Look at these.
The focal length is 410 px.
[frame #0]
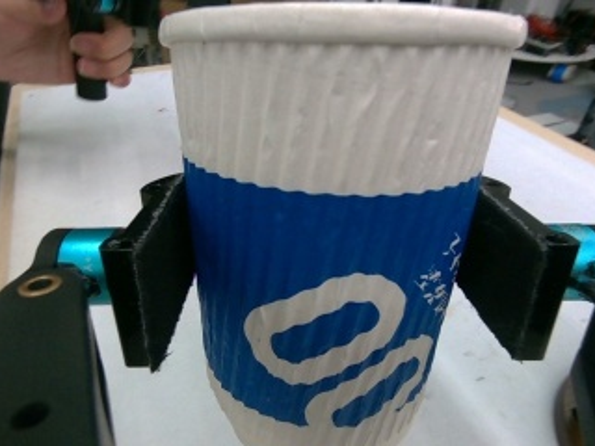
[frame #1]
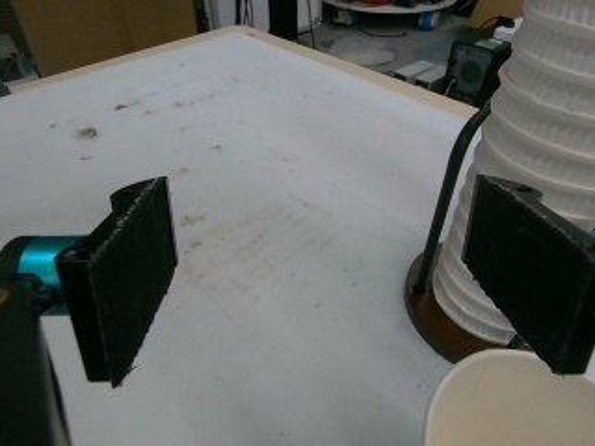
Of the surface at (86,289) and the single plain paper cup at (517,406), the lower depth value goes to the surface at (86,289).
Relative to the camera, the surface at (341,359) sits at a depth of 0.248 m.
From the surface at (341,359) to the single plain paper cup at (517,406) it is 0.106 m.
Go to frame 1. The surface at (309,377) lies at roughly 0.239 m from the camera.
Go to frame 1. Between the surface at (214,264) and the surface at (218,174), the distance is 0.121 m.
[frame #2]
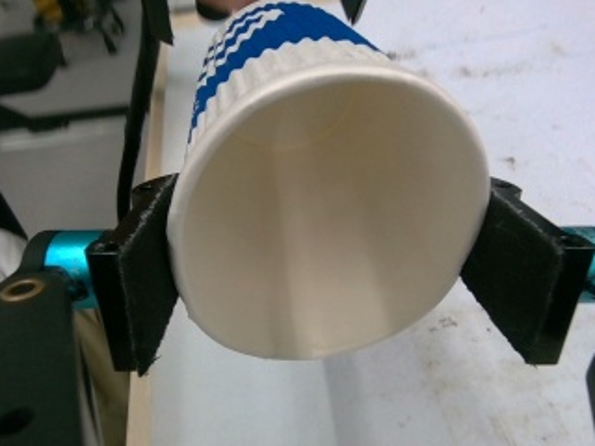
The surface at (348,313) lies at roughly 0.109 m from the camera.
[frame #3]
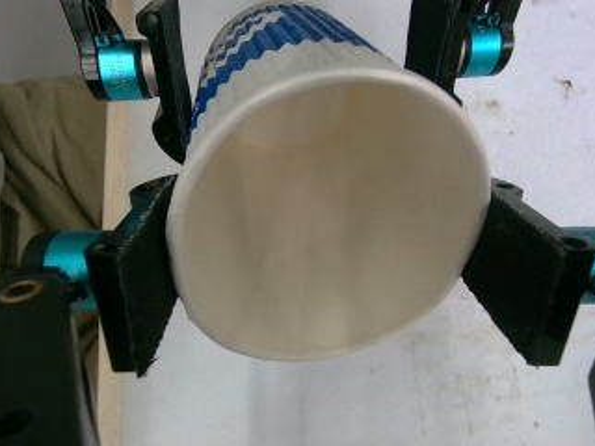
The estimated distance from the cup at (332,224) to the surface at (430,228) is 0.033 m.
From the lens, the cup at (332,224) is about 0.125 m away.
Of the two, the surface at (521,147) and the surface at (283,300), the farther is the surface at (521,147).
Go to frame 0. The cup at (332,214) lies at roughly 0.067 m from the camera.
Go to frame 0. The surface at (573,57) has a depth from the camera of 2.522 m.
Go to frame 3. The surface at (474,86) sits 0.243 m from the camera.
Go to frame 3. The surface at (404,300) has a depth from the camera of 0.105 m.
